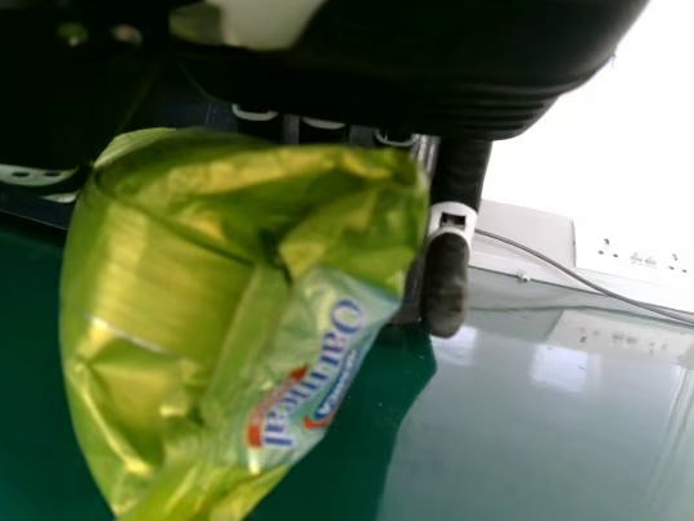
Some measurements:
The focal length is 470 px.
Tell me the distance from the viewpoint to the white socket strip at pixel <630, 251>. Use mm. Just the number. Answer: 613
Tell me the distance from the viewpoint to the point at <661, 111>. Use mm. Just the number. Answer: 670
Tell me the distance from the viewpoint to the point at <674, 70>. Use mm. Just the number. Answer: 658
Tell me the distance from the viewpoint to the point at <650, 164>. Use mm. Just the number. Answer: 676
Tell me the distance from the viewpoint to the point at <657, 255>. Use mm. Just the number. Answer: 610
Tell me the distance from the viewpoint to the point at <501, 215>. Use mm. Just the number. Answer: 666
